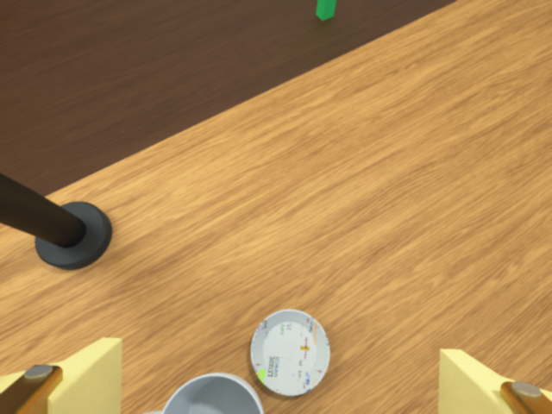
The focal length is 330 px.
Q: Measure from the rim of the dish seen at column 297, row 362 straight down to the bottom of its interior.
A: 1.4 cm
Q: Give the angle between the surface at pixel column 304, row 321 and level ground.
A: 48°
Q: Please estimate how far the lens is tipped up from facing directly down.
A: 23°
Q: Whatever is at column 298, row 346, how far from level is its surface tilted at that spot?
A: 0°
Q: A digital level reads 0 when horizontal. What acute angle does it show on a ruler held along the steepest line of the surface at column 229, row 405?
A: 0°
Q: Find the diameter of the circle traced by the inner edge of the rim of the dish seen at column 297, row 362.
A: 8.6 cm
